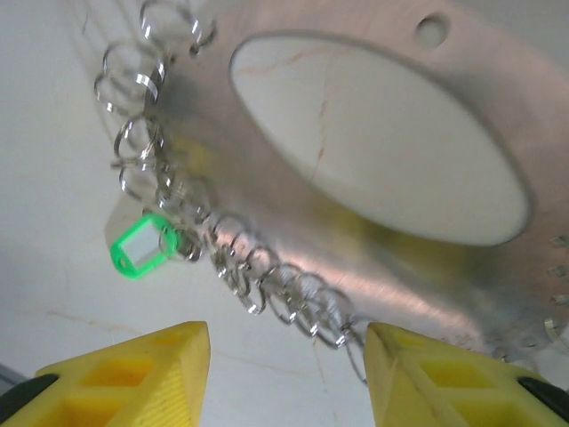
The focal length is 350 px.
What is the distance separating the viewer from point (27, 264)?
0.683 ft

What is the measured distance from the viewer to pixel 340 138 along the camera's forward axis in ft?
0.406

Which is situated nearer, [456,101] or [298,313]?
[456,101]

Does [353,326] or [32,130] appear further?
[32,130]

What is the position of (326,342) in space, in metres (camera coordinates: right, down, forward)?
(0.019, 0.055, 0.149)

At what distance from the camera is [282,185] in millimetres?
136

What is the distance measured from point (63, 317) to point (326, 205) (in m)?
0.181

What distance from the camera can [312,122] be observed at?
0.411 ft

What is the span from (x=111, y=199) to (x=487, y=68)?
163 mm

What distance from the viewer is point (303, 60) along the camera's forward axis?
120 millimetres

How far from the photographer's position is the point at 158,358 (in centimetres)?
7.0

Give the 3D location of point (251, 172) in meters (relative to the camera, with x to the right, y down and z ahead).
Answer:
(-0.013, -0.016, 0.139)

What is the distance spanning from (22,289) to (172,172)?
0.147 metres

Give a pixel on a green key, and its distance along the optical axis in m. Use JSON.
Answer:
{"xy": [140, 249], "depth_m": 0.170}

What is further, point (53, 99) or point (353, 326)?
point (53, 99)

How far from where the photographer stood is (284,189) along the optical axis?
136 mm

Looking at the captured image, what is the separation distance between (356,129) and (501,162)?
0.153ft

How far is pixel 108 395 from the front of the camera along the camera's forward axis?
0.059 meters
